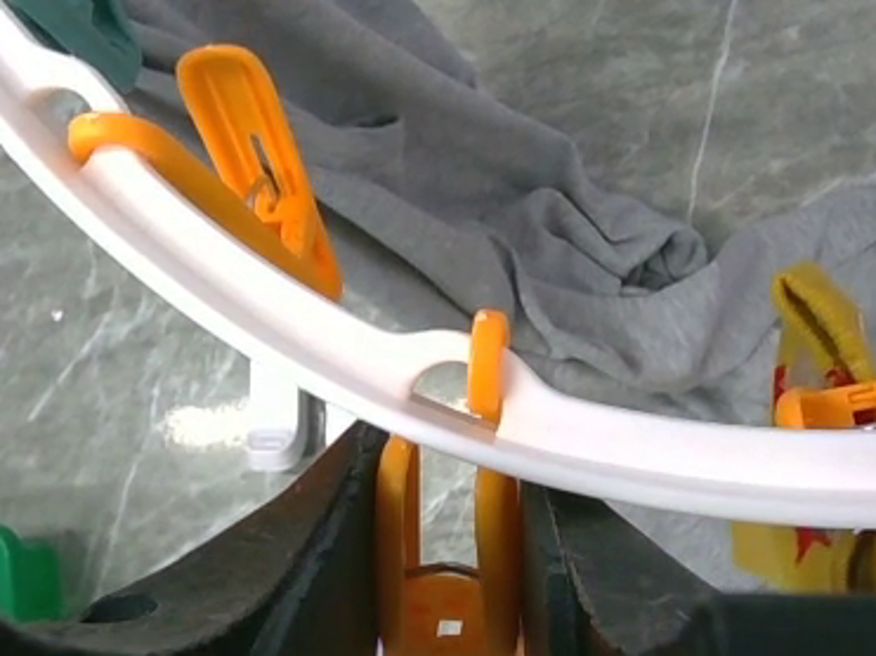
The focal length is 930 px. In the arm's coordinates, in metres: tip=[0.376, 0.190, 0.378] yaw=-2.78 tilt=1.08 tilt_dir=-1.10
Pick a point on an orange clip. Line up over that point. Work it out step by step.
Orange clip: at (449, 638)
Spot straight below the gripper: (452, 440)
Gap right in the picture ≈ 0.006 m
Gap up in the picture ≈ -0.028 m
Picture right, in the arm's axes = (cos(yaw), sin(yaw)) = (cos(-2.78), sin(-2.78)) = (-0.935, -0.354)
Picture up, in the arm's axes = (-sin(yaw), cos(yaw)) = (0.354, -0.935)
Move = gap right * picture right + gap up * picture up = 0.006 * (-0.935, -0.354) + (-0.028) * (0.354, -0.935) = (-0.016, 0.024) m
Target = tip + move = (0.376, 0.190) + (-0.016, 0.024) = (0.360, 0.214) m
Length of the move = sqrt((-0.016)^2 + 0.024^2) = 0.029 m
Lined up already (within 0.02 m)? 0.029 >= 0.02, so no
